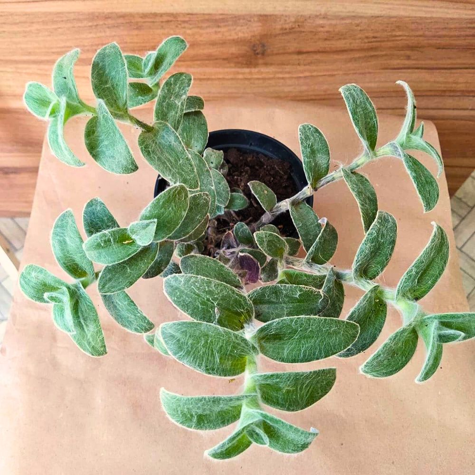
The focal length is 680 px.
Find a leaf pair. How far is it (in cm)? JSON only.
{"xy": [66, 308], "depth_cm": 36.4}
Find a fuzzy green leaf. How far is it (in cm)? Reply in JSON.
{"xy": [304, 338], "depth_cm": 33.6}
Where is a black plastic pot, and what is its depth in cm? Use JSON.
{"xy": [254, 147], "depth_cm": 52.6}
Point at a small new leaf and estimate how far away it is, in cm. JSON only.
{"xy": [425, 268], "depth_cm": 35.6}
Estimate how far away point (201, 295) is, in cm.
34.6
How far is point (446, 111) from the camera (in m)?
0.634
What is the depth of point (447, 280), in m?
0.559
